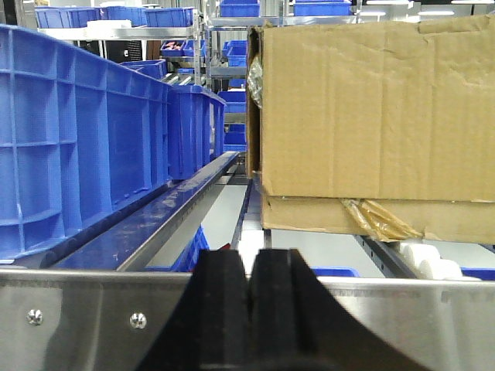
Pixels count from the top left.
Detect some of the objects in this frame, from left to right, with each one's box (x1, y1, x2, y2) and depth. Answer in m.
- blue plastic crate: [0, 25, 169, 259], 0.342 m
- blue plastic crate: [169, 85, 225, 179], 0.691 m
- brown cardboard box: [248, 15, 495, 243], 0.333 m
- white roller: [404, 243, 440, 269], 0.324 m
- white roller: [419, 258, 463, 280], 0.291 m

